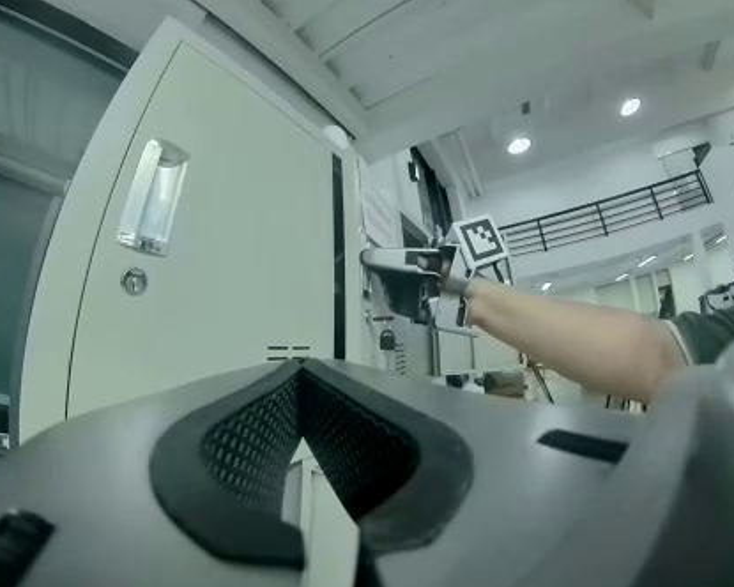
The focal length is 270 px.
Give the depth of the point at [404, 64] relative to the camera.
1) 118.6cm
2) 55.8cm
1
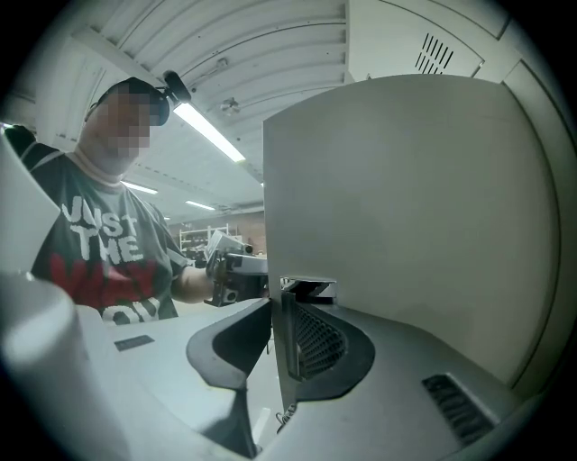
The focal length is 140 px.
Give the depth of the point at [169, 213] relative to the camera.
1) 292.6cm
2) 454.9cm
2
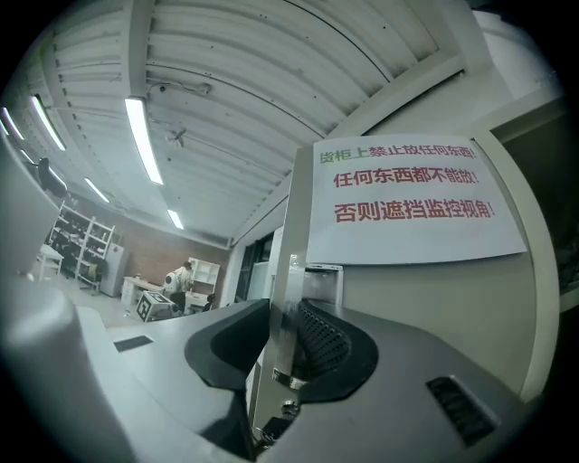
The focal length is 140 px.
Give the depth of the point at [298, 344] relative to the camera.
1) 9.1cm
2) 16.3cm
1
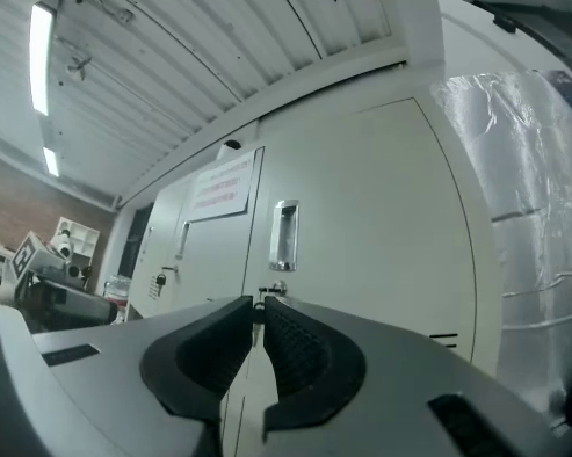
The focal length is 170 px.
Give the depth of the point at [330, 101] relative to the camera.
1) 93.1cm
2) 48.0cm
1
